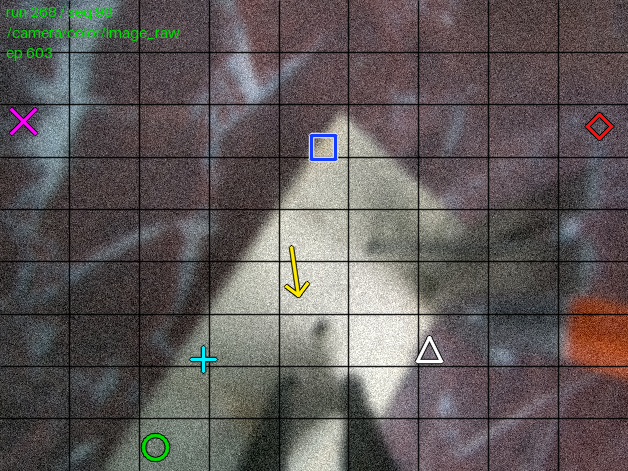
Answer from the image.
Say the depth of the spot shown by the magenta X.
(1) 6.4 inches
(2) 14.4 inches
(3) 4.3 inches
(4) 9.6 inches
3
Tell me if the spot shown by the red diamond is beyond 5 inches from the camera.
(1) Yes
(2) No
1
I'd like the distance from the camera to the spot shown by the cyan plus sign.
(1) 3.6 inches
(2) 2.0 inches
1
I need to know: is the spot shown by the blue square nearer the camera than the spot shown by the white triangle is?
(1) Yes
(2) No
1
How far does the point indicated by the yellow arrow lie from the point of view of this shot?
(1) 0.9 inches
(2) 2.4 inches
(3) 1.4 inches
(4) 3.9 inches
4
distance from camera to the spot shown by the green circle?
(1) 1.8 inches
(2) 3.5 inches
2
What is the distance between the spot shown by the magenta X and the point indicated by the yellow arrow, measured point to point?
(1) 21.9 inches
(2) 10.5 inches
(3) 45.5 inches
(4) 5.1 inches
4
